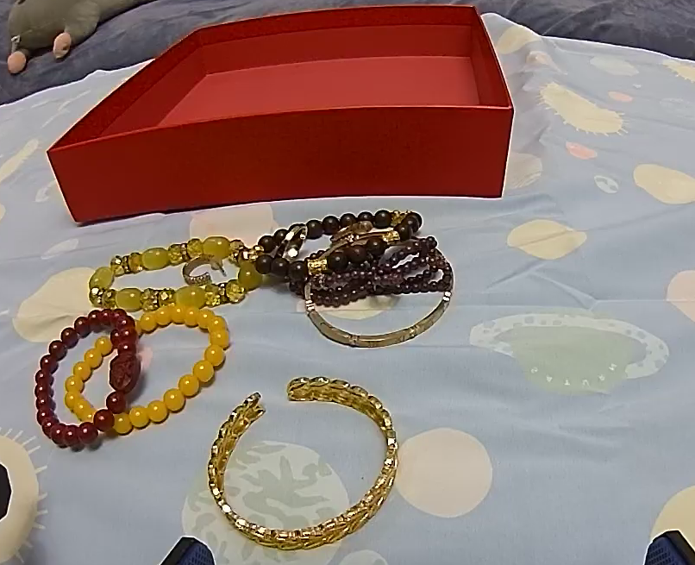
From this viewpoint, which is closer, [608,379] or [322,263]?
[608,379]

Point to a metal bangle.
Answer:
(378, 329)

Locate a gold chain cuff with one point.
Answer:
(304,462)

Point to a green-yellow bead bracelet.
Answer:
[171, 277]

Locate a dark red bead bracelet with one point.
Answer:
[63, 380]

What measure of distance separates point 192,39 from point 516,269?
1.196ft

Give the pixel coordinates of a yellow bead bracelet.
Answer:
(197,367)

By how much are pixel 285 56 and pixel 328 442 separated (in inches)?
15.09

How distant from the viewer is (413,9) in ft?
1.336

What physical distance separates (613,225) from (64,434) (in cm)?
25.0

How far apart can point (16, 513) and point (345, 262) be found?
0.509 feet

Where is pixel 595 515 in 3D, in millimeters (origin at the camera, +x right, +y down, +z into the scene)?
(70, 65, 130)

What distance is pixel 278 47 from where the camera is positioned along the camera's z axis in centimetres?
44.1

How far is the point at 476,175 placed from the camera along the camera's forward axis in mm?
247

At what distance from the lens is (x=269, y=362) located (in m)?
0.188

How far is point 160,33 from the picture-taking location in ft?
3.150

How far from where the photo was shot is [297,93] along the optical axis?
389mm

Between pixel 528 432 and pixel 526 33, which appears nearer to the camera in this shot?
pixel 528 432

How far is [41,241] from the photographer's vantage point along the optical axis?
28.5 cm

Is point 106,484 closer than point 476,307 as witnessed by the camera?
Yes

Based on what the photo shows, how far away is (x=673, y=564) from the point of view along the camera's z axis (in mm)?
80

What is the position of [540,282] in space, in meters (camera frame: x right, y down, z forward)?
(0.077, -0.002, 0.206)
